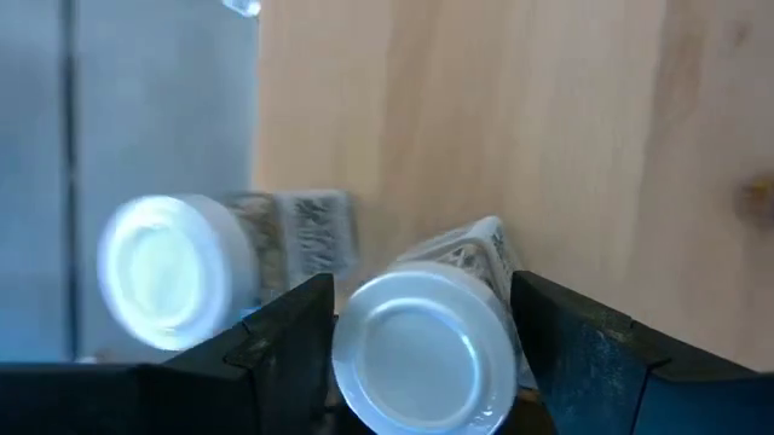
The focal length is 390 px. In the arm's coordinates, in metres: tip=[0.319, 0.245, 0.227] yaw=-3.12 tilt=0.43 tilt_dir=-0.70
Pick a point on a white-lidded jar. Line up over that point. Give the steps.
White-lidded jar: at (416, 351)
Where the gripper would land: (425, 289)
Offset right in the picture ≈ 0.004 m
Offset up in the picture ≈ -0.008 m
Picture right, in the arm's axes = (cos(yaw), sin(yaw)) = (cos(-3.12), sin(-3.12)) = (-1.000, -0.022)
Picture up, in the arm's axes = (-sin(yaw), cos(yaw)) = (0.022, -1.000)
Move = offset right × picture right + offset up × picture up = 0.004 × (-1.000, -0.022) + (-0.008) × (0.022, -1.000) = (-0.004, 0.008) m
Goal = tip + move = (0.319, 0.245) + (-0.004, 0.008) = (0.315, 0.253) m
Length of the move = √((-0.004)² + 0.008²) = 0.009 m
Lined up before moving (within 0.02 m)? 0.009 < 0.02, so yes
